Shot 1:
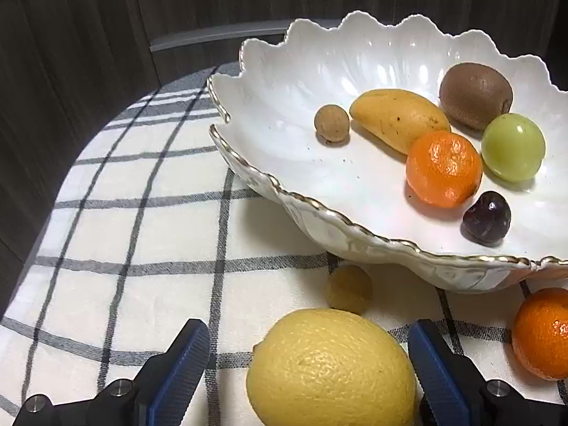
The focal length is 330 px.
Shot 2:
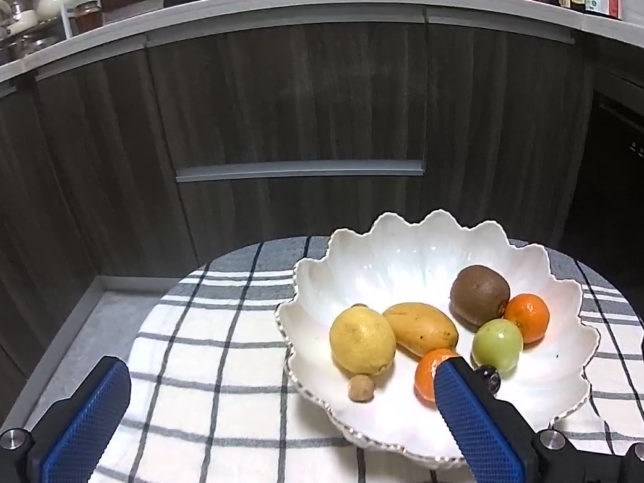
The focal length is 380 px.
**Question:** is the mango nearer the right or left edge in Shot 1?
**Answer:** right

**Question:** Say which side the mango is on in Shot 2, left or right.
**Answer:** right

